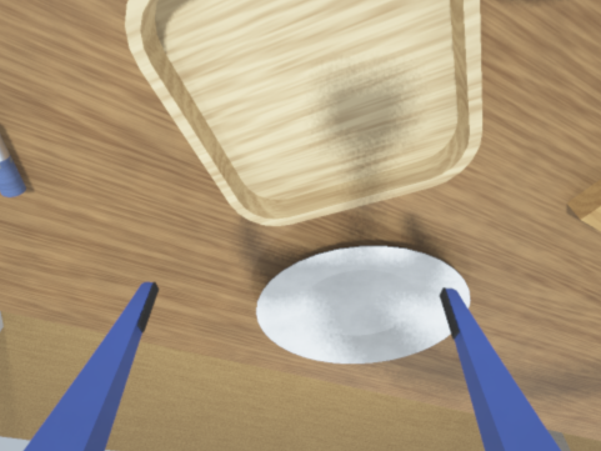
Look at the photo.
depth of the plate @ (x=359, y=305) (cm): 33.7
the block @ (x=600, y=204) distance to camera (cm): 23.1
measured depth of the tray @ (x=315, y=85) (cm): 19.1
camera range to the spot at pixel (x=511, y=262) (cm): 29.8
the block @ (x=600, y=204) distance from the plate @ (x=359, y=305) (cm): 19.9
the spot at pixel (x=78, y=311) behind the spot at pixel (x=387, y=9) (depth) (cm): 19.2
camera range to the spot at pixel (x=33, y=359) (cm): 218.2
